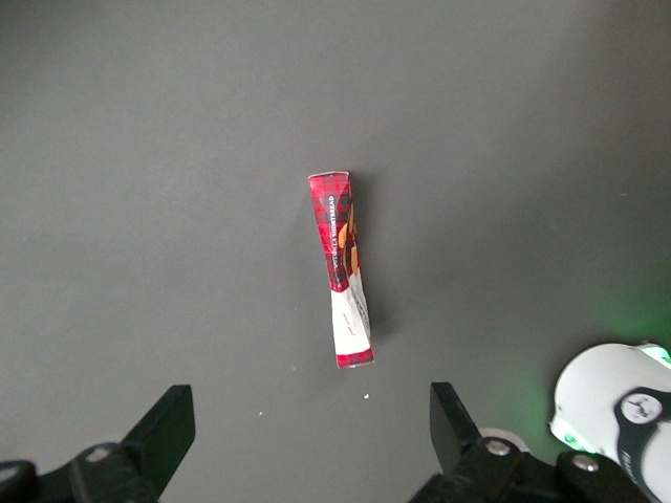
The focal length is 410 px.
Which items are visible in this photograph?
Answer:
A slim printed packet, part of a white and dark rounded device with green lights, and two black gripper fingers are visible on or above a grey surface.
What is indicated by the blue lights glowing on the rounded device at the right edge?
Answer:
The lights on the device are green rather than blue, and the photograph does not show what they indicate.
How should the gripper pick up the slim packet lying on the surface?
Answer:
The gripper should close gently across the packet's narrow width near its middle, so that the contents are not crushed.
depth of the point at pixel (343, 267)
Use centimeters.
Answer:
42.4 centimetres
